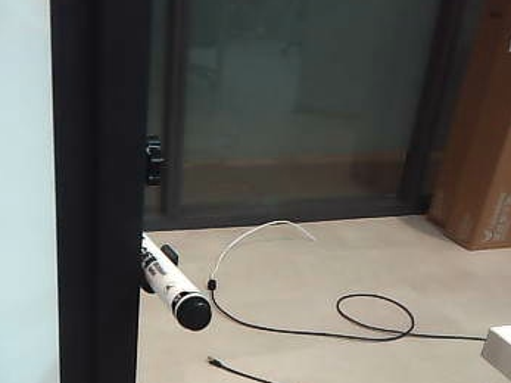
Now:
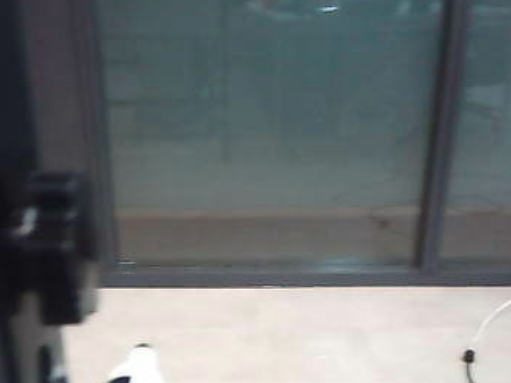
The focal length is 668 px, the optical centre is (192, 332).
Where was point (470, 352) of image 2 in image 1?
[212, 282]
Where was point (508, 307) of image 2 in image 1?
[237, 243]
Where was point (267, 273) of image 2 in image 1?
hidden
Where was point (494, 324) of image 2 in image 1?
[227, 258]
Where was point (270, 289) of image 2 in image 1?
hidden
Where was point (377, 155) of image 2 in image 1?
hidden
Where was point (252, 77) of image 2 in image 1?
out of view
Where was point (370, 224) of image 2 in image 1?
hidden
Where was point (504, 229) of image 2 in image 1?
[228, 177]
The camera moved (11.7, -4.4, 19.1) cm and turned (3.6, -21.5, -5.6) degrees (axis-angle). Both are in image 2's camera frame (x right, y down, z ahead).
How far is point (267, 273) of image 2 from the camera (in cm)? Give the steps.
In image 1: hidden, so can't triangulate
Estimated depth ≈ 213.2 cm
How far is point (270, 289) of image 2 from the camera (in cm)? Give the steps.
In image 1: hidden, so can't triangulate
Estimated depth ≈ 222.6 cm
